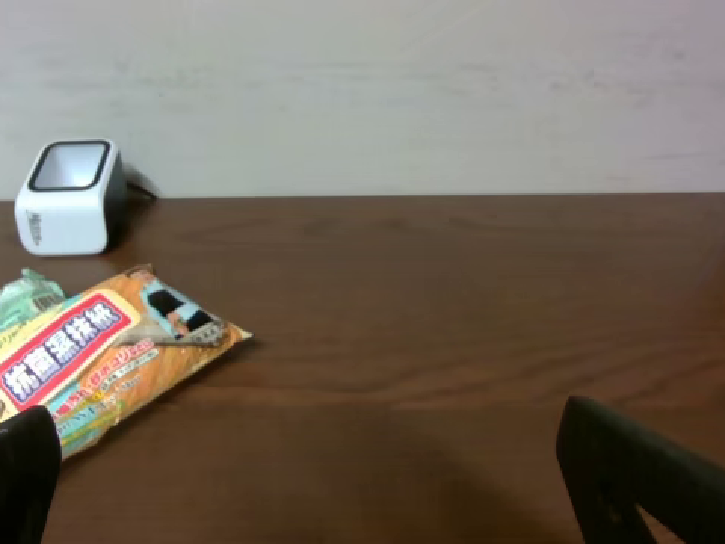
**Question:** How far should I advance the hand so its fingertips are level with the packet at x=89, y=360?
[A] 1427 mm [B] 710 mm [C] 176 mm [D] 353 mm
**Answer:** C

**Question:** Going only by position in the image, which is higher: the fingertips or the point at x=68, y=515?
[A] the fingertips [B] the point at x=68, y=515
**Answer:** A

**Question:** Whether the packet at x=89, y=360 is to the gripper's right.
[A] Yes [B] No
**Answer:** B

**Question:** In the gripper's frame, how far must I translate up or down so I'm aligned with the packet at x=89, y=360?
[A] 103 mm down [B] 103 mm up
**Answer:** A

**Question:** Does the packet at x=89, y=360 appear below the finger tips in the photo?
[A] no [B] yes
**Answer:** A

